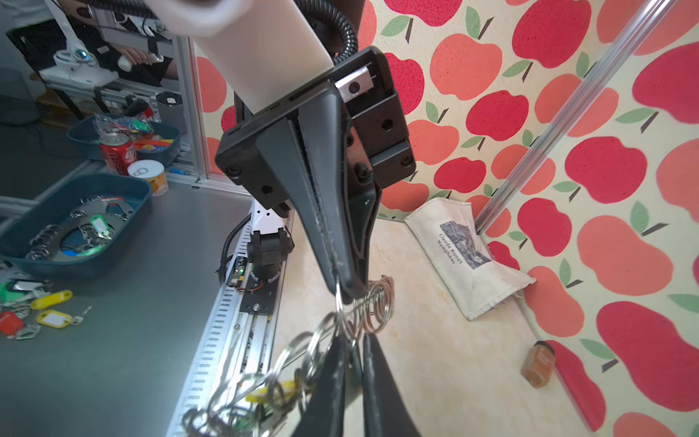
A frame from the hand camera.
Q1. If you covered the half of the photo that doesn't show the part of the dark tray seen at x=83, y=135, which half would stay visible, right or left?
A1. left

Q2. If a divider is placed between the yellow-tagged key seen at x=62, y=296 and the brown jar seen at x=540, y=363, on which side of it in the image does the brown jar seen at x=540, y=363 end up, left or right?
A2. right

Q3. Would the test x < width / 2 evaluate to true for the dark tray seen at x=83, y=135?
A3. yes

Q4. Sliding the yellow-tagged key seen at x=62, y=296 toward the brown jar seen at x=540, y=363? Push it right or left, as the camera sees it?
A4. right

